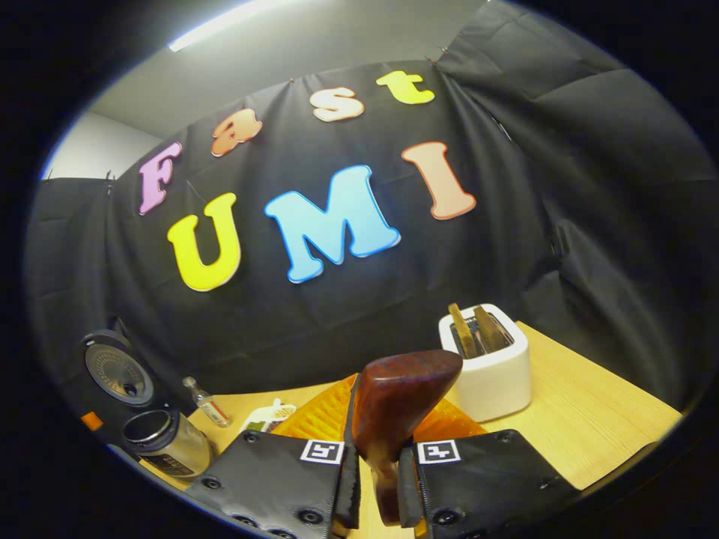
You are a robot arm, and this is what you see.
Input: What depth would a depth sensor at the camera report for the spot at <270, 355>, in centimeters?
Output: 70.7 cm
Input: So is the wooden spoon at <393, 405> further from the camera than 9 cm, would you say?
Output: no
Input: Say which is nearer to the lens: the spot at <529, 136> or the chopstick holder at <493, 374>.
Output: the chopstick holder at <493, 374>
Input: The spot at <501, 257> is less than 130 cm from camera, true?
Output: yes
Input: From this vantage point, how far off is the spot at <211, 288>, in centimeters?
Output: 69.2 cm
